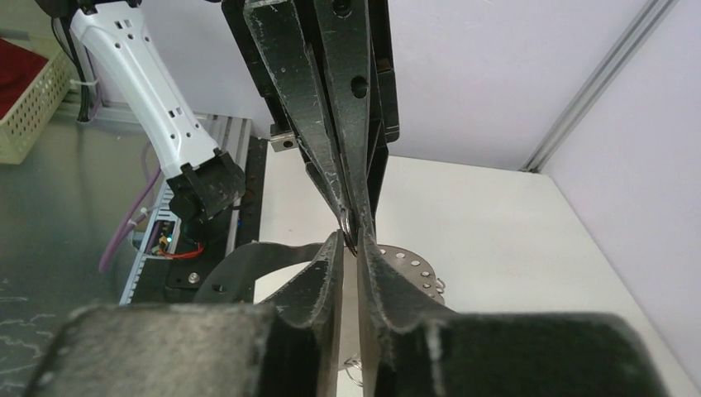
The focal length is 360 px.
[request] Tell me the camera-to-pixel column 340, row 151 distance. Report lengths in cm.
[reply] ~16.4 cm
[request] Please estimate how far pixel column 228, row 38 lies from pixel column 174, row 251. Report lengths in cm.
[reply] ~39.4 cm
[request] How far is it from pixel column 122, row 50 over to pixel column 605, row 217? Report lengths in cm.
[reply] ~89.1 cm
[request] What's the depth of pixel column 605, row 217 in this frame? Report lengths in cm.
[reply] ~74.9 cm
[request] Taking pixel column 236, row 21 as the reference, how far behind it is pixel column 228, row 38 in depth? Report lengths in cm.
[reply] ~49.2 cm
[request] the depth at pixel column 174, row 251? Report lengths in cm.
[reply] ~51.7 cm
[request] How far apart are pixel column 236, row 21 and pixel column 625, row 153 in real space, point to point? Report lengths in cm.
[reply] ~82.3 cm
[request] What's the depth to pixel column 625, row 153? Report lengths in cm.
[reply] ~71.6 cm
